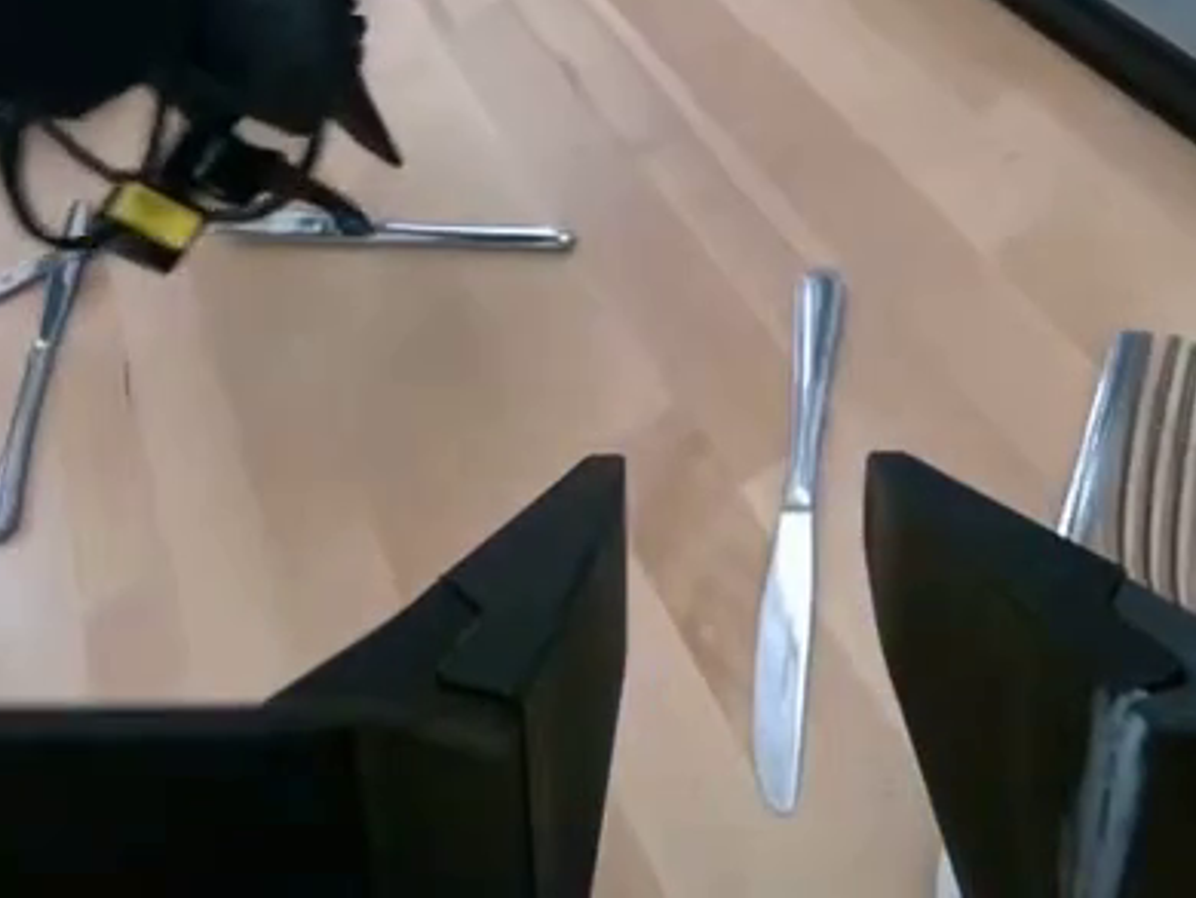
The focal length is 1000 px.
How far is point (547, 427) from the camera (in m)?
0.43
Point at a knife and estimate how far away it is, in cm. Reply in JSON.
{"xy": [783, 663], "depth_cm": 35.1}
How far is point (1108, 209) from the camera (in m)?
0.41
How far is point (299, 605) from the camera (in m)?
0.42
